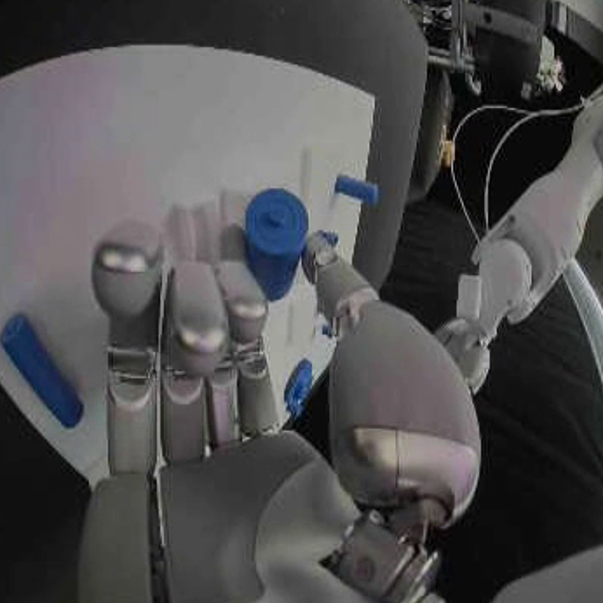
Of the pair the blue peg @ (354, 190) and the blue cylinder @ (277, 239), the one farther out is the blue peg.
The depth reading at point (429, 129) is 106.8 centimetres.
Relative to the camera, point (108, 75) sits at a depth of 5.6 centimetres.
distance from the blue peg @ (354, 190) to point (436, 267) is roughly 163.2 centimetres
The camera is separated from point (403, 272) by 147.1 centimetres.
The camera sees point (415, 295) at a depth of 134.2 centimetres.
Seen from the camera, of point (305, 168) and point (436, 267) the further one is point (436, 267).
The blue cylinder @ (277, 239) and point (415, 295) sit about 140.9 centimetres from each other.
